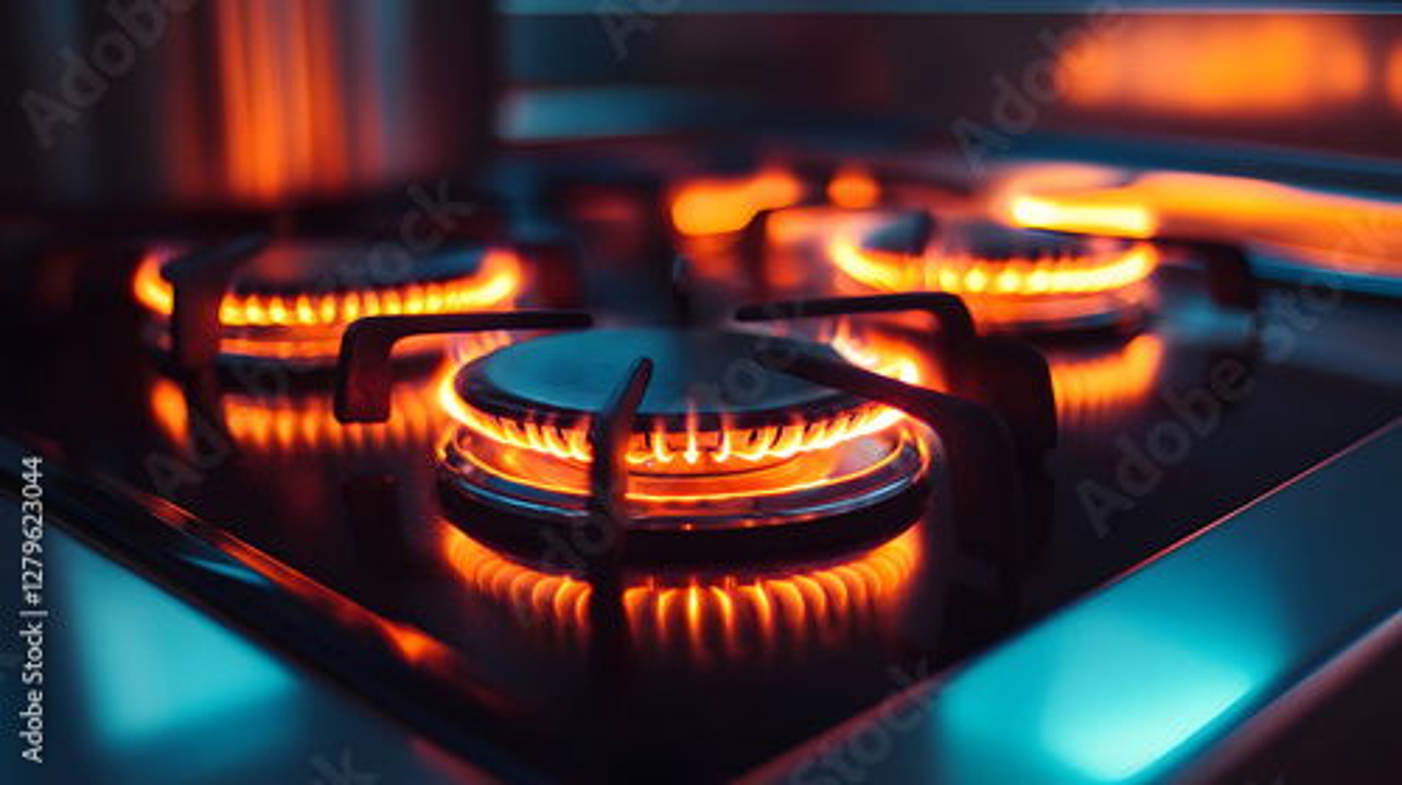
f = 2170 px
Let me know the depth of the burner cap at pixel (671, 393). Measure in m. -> About 0.444 m
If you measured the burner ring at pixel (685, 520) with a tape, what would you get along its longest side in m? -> About 0.096 m
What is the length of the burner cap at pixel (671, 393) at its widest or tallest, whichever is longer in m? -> About 0.084 m
